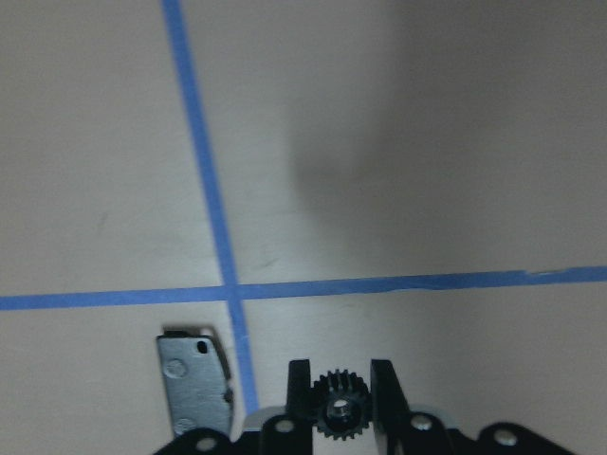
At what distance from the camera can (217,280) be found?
0.869 feet

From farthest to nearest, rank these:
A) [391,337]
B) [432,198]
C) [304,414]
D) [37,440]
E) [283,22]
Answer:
1. [37,440]
2. [391,337]
3. [432,198]
4. [283,22]
5. [304,414]

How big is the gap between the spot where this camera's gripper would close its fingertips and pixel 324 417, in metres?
0.016

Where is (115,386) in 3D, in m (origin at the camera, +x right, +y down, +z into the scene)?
(-0.126, 0.104, 0.291)

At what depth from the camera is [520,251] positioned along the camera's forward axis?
25.3cm

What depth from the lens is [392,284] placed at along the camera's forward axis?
0.262 m

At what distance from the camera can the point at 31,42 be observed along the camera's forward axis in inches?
8.97

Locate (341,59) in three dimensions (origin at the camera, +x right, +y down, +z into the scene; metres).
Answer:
(0.018, -0.087, 0.225)

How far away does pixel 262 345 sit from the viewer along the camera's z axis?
277 millimetres

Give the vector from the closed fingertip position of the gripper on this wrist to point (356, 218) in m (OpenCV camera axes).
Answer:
(0.016, -0.064, 0.090)

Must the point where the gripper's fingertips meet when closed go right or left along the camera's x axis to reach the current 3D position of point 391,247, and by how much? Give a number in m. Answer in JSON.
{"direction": "right", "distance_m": 0.037}

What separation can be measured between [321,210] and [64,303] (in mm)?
171

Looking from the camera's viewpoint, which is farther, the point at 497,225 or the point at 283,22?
the point at 497,225

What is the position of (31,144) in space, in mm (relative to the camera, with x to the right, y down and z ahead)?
(-152, -47, 244)

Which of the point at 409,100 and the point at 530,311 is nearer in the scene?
the point at 409,100

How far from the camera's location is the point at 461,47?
0.221 metres

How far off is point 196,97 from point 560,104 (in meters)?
0.190

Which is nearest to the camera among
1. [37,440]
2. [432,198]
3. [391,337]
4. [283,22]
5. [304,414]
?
[304,414]

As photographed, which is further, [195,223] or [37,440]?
[37,440]

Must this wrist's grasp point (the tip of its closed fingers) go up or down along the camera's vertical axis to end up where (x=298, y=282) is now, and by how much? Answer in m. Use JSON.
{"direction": "up", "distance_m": 0.026}

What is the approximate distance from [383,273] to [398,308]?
2.5 cm

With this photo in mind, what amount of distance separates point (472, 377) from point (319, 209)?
0.484 ft

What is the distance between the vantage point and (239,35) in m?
0.223

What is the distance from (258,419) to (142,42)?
7.61 inches

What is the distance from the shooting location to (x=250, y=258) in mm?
260

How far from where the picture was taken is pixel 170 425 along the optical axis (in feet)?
0.982

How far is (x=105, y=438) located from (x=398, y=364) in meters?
0.208
